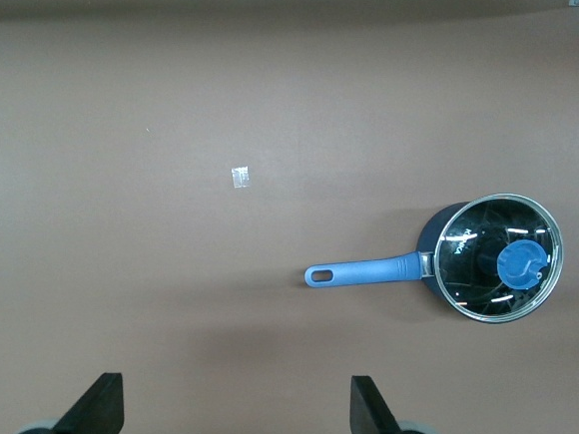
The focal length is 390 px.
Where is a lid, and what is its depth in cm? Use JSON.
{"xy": [497, 254], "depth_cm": 47.3}
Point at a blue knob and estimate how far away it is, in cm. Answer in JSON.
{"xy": [522, 259], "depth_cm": 46.1}
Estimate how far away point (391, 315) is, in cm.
59.8
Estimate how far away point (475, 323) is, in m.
0.595
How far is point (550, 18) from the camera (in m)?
0.562
